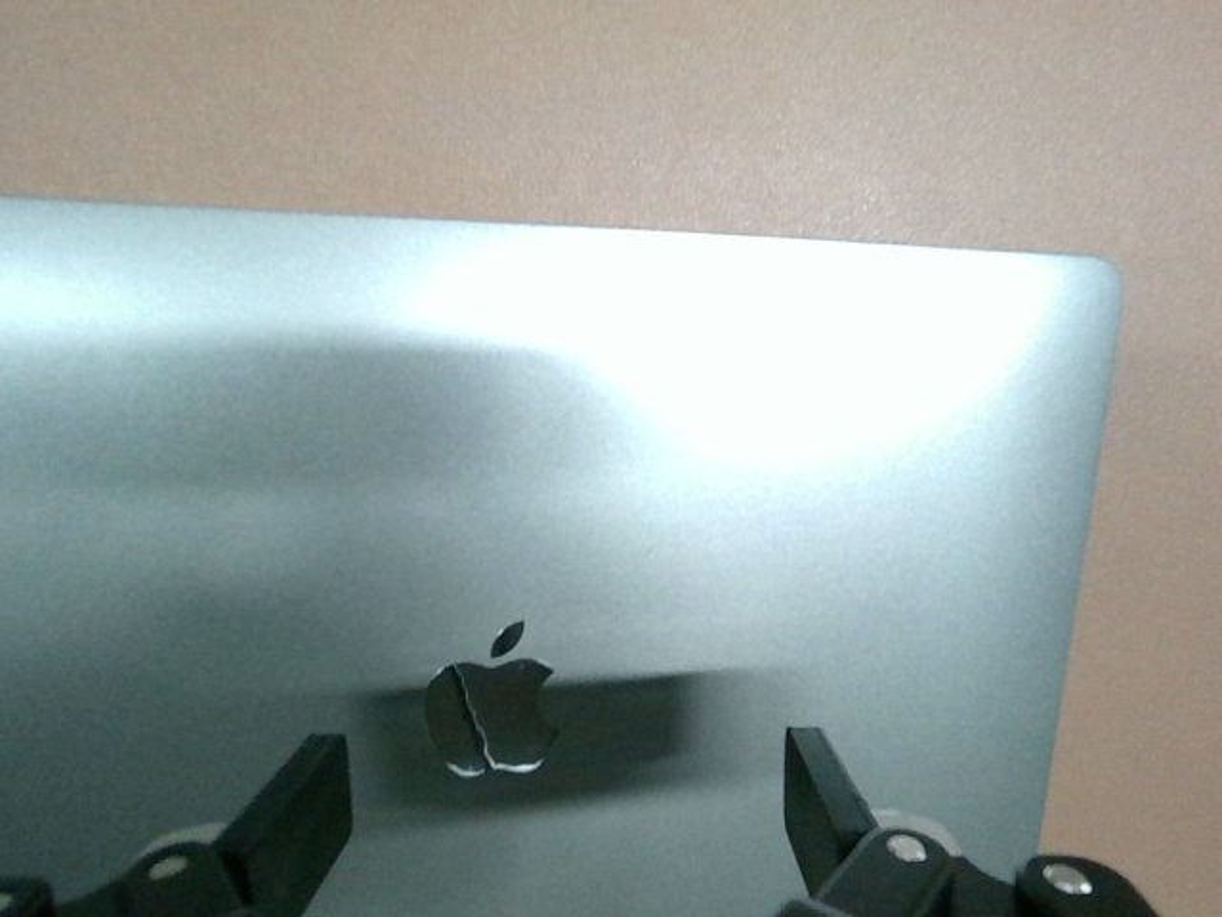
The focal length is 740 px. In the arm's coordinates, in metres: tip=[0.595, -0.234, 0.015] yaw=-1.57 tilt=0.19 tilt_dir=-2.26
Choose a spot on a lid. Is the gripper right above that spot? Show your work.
Lid: pixel (573, 442)
Where the gripper would land: (566, 715)
Offset right in the image ≈ 0.004 m
Offset up in the image ≈ 0.066 m
Image right, in the arm's axes = (cos(yaw), sin(yaw)) = (cos(-1.57), sin(-1.57)) = (0.001, -1.000)
Image up, in the arm's axes = (-sin(yaw), cos(yaw)) = (1.000, 0.001)
Move = offset right × image right + offset up × image up = 0.004 × (0.001, -1.000) + 0.066 × (1.000, 0.001) = (0.066, -0.004) m
Target = tip + move = (0.595, -0.234) + (0.066, -0.004) = (0.661, -0.238) m
Distance to move = √(0.066² + (-0.004)²) = 0.066 m
Lined up (within 0.02 m)? 0.066 ≥ 0.02, so no
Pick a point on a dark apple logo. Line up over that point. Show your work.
Dark apple logo: pixel (493, 696)
Where the gripper would land: (566, 715)
Offset right in the image ≈ -0.017 m
Offset up in the image ≈ 0.007 m
Image right, in the arm's axes = (cos(yaw), sin(yaw)) = (cos(-1.57), sin(-1.57)) = (0.001, -1.000)
Image up, in the arm's axes = (-sin(yaw), cos(yaw)) = (1.000, 0.001)
Move = offset right × image right + offset up × image up = -0.017 × (0.001, -1.000) + 0.007 × (1.000, 0.001) = (0.007, 0.017) m
Target = tip + move = (0.595, -0.234) + (0.007, 0.017) = (0.602, -0.217) m
Distance to move = √(0.007² + 0.017²) = 0.018 m
Lined up already (within 0.02 m)? 0.018 < 0.02, so yes
